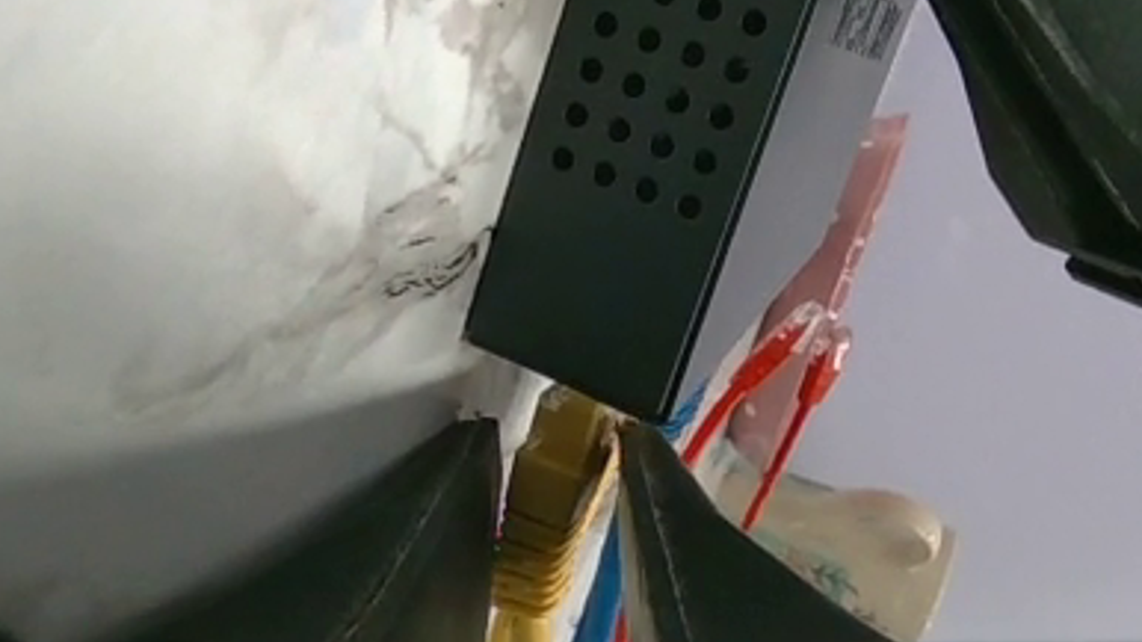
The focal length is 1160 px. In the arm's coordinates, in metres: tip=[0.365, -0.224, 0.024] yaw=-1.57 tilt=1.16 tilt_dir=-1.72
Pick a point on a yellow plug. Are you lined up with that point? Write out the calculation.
Yellow plug: pixel (557, 477)
Where the gripper would land if it went straight down: (544, 444)
Offset right in the image ≈ -0.003 m
Offset up in the image ≈ 0.000 m
Image right, in the arm's axes = (cos(yaw), sin(yaw)) = (cos(-1.57), sin(-1.57)) = (0.001, -1.000)
Image up, in the arm's axes = (-sin(yaw), cos(yaw)) = (1.000, 0.001)
Move = offset right · image right + offset up · image up = -0.003 · (0.001, -1.000) + 0.000 · (1.000, 0.001) = (0.000, 0.003) m
New position = tip + move = (0.365, -0.224) + (0.000, 0.003) = (0.365, -0.221) m
Length of the move = √(0.000² + 0.003²) = 0.003 m
Lined up (within 0.02 m)? 0.003 < 0.02, so yes
